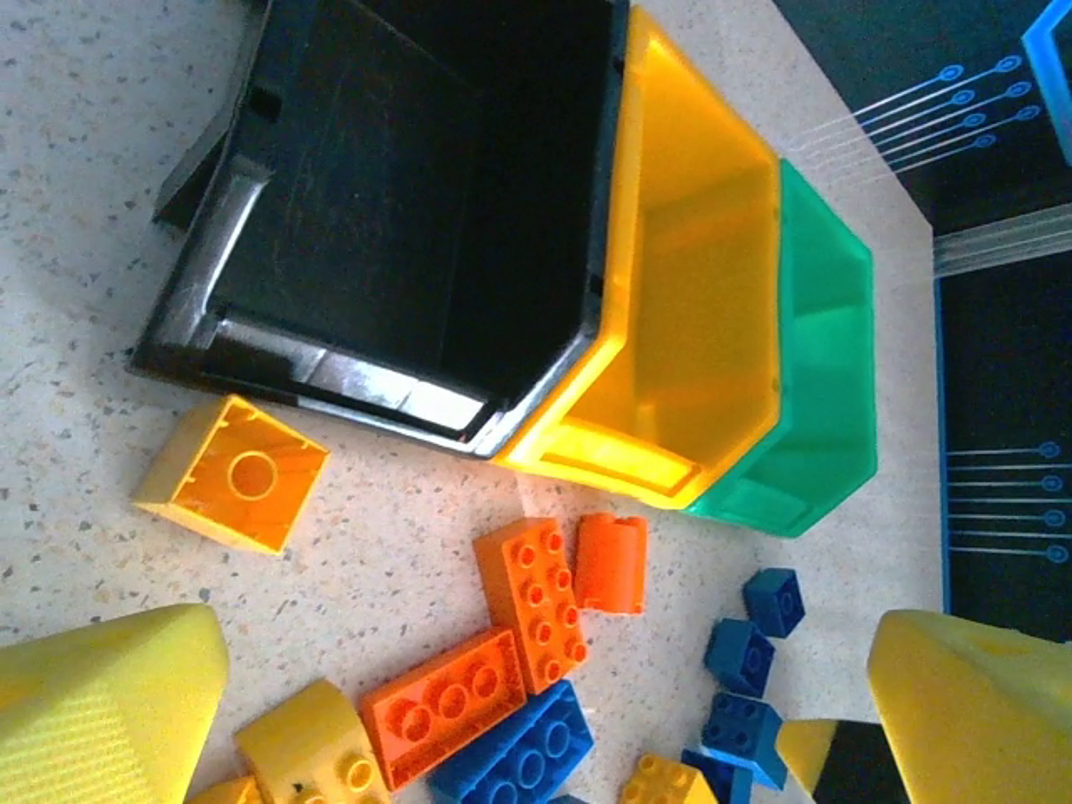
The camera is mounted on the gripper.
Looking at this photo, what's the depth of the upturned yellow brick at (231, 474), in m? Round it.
0.17m
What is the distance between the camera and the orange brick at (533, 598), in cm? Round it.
26cm
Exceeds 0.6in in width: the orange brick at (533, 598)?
yep
